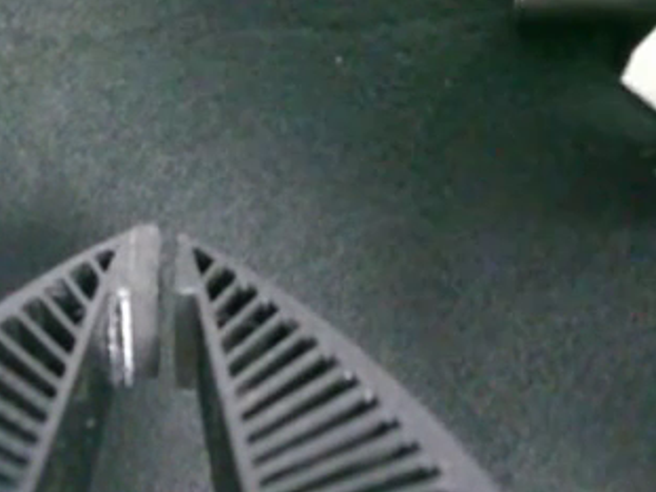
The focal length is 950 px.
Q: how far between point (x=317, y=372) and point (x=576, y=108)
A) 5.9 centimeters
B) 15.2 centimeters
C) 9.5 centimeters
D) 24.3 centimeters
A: C)
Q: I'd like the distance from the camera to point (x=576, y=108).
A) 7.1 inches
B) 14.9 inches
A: A)
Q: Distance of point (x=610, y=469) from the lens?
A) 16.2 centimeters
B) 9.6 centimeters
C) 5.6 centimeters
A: A)
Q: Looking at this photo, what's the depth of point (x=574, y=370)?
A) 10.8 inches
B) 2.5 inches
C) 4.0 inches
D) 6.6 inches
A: D)
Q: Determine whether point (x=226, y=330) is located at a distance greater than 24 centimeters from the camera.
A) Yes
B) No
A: B)
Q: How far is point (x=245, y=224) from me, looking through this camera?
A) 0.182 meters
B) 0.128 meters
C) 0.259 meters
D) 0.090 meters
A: A)
